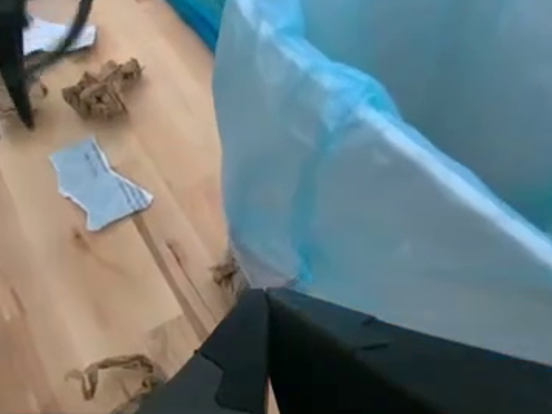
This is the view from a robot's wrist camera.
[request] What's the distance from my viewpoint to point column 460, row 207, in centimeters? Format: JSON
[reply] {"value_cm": 14.3}
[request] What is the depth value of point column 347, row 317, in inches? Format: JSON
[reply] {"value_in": 3.4}
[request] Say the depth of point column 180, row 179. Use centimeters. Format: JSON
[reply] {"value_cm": 47.5}
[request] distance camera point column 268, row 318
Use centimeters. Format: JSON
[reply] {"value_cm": 8.9}
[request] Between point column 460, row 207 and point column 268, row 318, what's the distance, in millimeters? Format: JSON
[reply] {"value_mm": 76}
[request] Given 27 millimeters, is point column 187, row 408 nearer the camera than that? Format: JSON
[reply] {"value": false}
